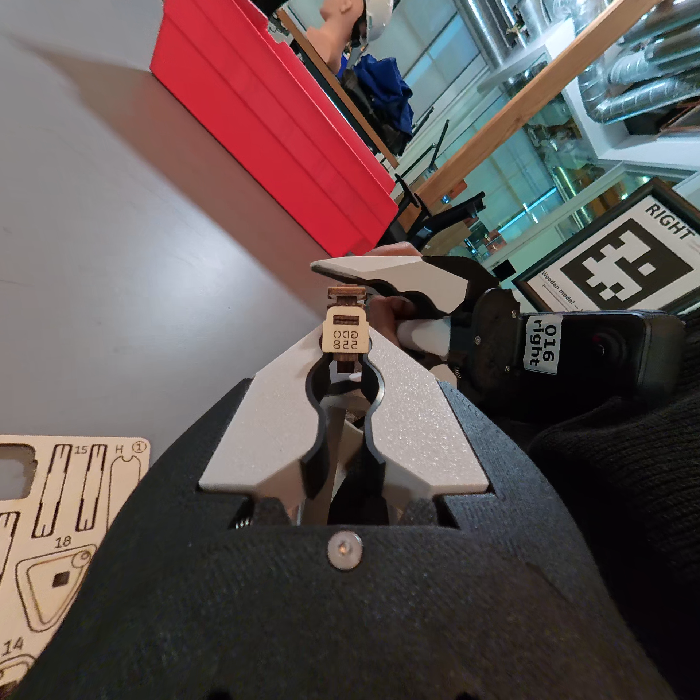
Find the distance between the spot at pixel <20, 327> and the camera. 0.112 m.
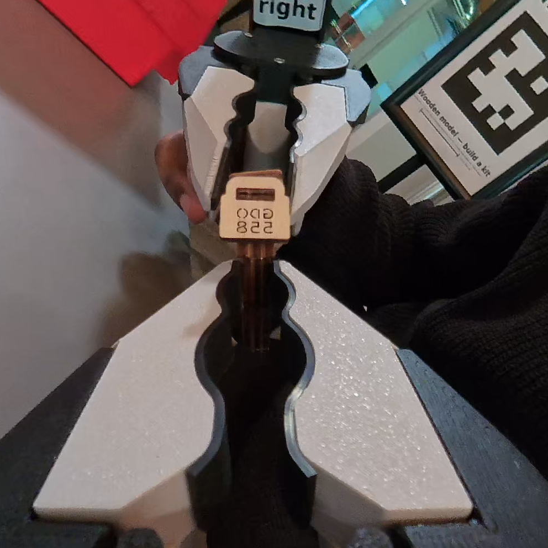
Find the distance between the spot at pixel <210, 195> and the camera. 0.156 m.
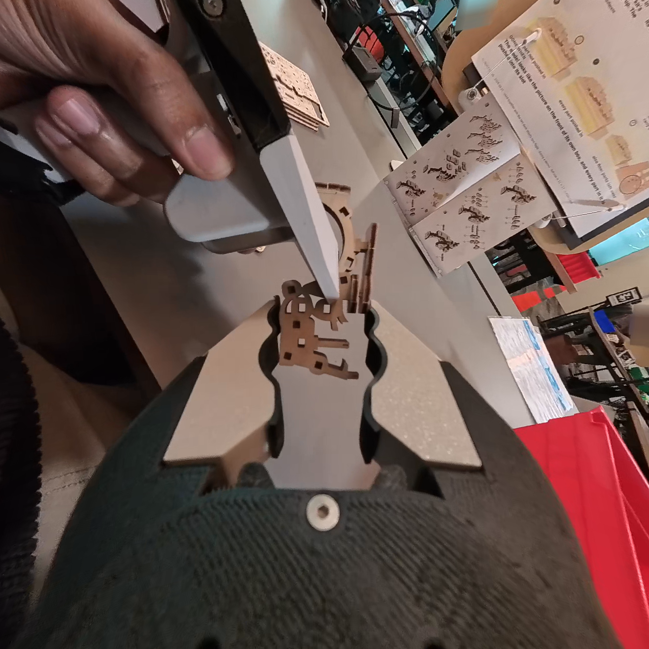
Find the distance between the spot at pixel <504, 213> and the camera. 0.371 m.
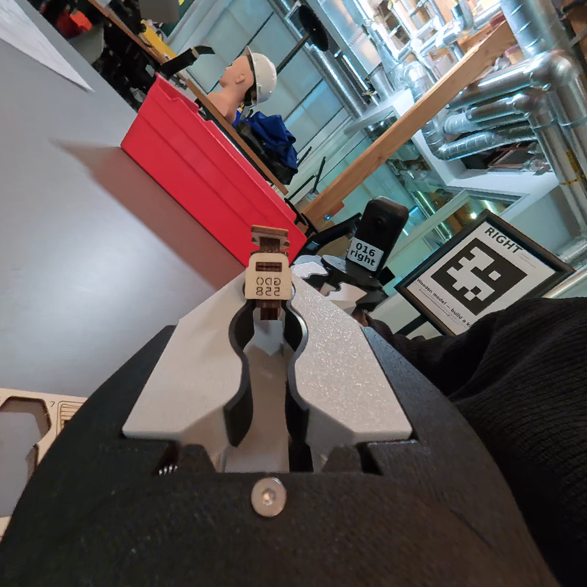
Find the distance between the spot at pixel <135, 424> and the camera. 0.063 m.
